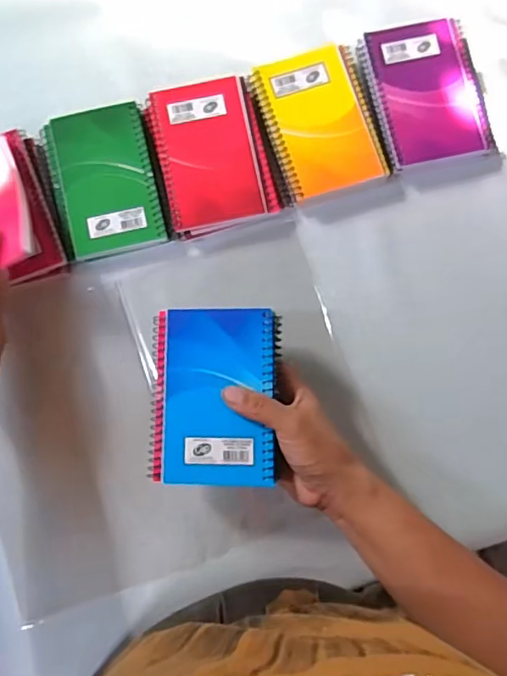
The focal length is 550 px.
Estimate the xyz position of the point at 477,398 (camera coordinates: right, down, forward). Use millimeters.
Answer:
(193, 54, 495)

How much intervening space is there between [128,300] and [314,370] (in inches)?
6.88

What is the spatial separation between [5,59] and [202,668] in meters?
0.528

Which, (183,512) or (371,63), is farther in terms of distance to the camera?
(371,63)

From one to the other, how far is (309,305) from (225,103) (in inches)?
7.65

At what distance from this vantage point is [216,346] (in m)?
0.411

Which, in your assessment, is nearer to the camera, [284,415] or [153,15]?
[284,415]

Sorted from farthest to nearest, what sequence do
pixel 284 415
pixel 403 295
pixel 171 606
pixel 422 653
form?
1. pixel 403 295
2. pixel 171 606
3. pixel 284 415
4. pixel 422 653

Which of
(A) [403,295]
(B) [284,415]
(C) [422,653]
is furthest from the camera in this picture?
(A) [403,295]

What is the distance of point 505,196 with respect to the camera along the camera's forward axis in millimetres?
519

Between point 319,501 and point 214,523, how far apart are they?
0.111m

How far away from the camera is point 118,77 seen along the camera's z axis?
1.671 ft

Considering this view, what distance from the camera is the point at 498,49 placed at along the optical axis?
547 mm

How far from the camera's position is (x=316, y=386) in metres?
0.482

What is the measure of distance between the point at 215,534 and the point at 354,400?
0.543 ft

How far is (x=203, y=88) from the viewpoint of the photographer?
48.7cm

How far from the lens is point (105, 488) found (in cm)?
45.7

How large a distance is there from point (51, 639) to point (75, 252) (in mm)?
322

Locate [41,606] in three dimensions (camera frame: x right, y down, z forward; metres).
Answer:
(-0.176, 0.222, 0.435)

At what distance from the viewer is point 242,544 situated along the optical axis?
0.467 m

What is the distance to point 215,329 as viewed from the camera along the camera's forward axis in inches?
16.28

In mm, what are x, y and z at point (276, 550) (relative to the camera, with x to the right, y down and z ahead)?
(18, 182, 469)
